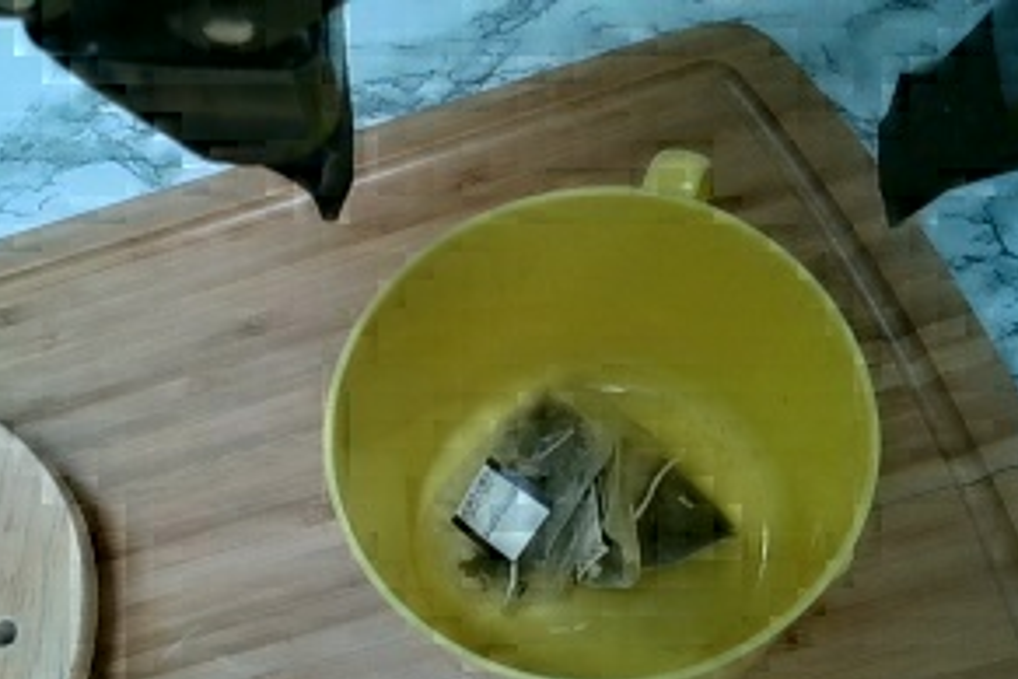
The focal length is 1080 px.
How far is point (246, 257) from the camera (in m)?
0.35
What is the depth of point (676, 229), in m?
0.23
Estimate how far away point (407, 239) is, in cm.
33.9
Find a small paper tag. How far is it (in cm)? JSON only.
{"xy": [502, 516], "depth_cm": 26.3}
